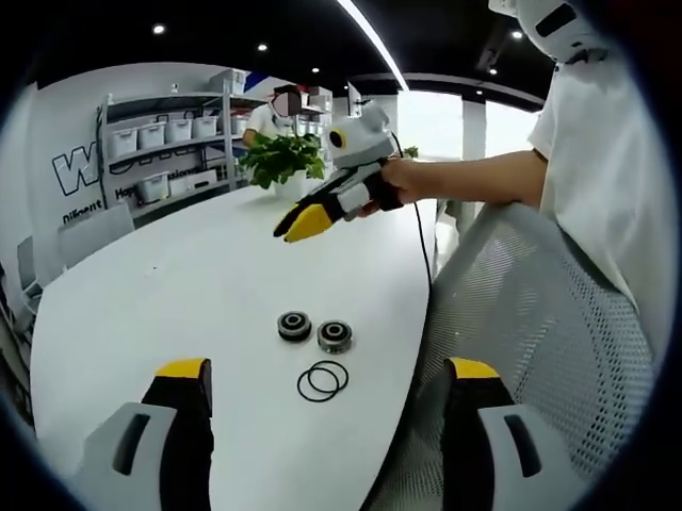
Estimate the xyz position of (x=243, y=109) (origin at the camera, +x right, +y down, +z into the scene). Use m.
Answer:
(-1.439, -2.321, 2.690)

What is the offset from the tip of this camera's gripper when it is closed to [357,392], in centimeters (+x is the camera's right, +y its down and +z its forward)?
(1.8, 8.0, 8.9)

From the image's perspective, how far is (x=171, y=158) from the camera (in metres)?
1.992

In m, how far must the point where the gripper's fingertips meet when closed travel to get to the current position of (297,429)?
0.121

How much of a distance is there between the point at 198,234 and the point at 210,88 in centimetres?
280.3

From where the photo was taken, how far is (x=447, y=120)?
4333 mm

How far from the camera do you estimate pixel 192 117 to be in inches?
79.34

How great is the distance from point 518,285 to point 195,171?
3173 millimetres

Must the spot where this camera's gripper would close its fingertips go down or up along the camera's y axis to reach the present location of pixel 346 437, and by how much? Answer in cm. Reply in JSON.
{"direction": "down", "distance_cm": 10.5}

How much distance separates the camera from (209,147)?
93.44 inches

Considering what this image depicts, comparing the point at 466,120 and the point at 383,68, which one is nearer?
the point at 383,68

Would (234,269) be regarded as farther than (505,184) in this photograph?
Yes

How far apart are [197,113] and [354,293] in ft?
10.431

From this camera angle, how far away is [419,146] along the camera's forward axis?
4919mm

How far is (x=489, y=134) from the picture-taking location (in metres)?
4.002

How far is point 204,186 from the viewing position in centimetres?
204.4

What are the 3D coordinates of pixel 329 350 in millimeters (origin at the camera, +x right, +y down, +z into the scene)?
(-8, 108, 251)

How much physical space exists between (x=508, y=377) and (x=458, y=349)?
92 mm

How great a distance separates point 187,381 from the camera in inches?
2.78

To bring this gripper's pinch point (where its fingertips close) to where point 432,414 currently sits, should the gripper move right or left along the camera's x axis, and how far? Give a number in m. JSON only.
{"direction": "right", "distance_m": 0.089}

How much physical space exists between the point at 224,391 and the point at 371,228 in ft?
1.712

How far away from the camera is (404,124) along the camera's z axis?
4807 mm

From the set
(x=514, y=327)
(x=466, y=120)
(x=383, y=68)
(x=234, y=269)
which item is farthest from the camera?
(x=466, y=120)

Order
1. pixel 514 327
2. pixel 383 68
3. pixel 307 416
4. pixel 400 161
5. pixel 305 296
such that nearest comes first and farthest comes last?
pixel 514 327
pixel 307 416
pixel 400 161
pixel 305 296
pixel 383 68

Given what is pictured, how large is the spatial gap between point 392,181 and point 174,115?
3.054 m

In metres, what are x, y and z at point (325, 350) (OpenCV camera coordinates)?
(-0.013, 0.109, 0.254)

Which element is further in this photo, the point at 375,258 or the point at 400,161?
the point at 375,258
